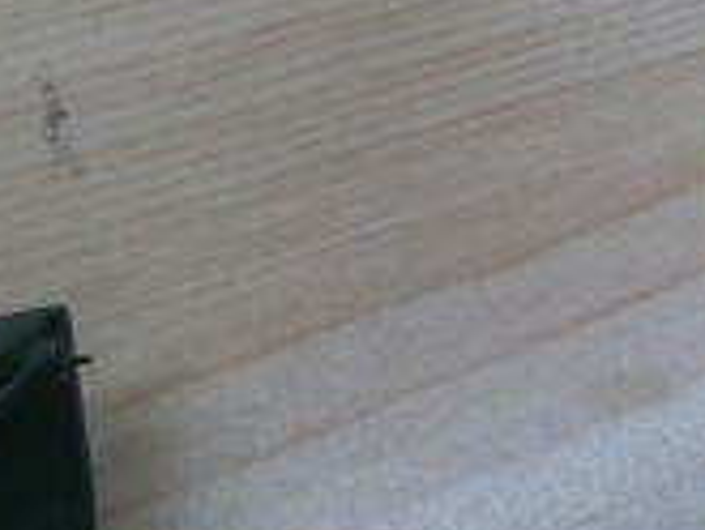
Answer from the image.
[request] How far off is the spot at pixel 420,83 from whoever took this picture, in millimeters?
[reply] 121 mm or so.
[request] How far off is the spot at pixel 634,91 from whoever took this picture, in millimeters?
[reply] 117 mm or so.
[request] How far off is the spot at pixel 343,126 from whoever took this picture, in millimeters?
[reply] 119 mm or so.
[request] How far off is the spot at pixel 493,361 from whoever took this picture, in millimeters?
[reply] 102 mm or so.
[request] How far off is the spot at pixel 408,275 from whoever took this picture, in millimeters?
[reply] 108 mm or so.
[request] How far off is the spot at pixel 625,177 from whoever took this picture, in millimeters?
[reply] 111 mm or so.
